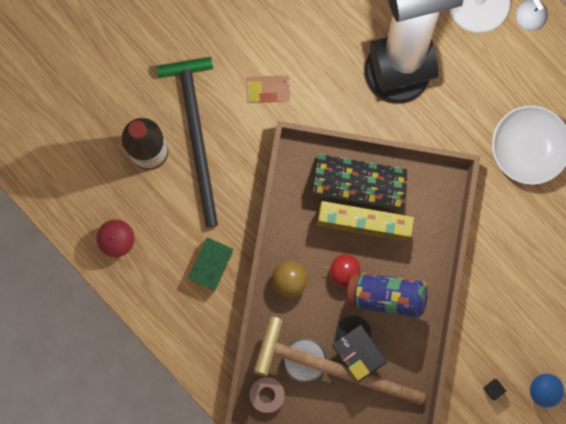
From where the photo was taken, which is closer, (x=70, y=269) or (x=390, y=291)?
(x=390, y=291)

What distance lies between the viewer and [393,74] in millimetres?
2629

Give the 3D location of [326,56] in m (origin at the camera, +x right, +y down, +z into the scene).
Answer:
(0.088, -0.312, 2.798)

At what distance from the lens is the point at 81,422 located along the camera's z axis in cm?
354.6

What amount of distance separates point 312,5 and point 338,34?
78 mm

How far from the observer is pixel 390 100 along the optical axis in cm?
276.1

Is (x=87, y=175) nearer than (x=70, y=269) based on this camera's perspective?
Yes

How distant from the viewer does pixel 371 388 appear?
2702mm

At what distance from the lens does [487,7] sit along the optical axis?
2.80 metres

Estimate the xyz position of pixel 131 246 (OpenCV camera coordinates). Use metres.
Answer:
(-0.294, 0.068, 2.711)

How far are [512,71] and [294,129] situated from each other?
0.46 meters

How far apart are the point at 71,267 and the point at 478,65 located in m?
1.29

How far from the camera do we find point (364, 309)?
8.753 feet

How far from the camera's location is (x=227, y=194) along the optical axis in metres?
2.77

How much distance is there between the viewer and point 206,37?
2.80 m

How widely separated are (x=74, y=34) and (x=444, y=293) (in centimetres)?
89.6
